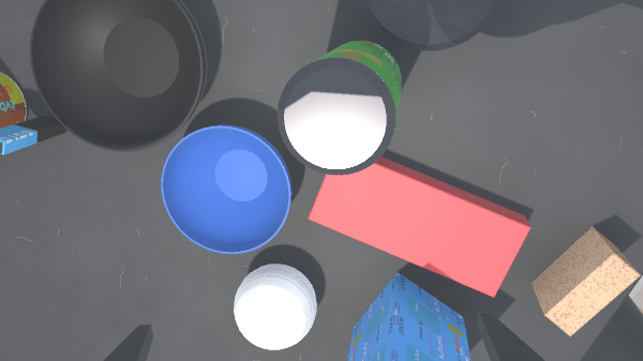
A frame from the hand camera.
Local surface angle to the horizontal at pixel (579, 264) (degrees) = 90
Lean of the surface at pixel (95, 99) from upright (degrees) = 54
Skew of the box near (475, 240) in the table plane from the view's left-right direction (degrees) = 21
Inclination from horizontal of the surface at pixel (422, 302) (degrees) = 90
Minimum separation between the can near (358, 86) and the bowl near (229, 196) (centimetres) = 4
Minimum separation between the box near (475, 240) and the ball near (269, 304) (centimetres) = 4
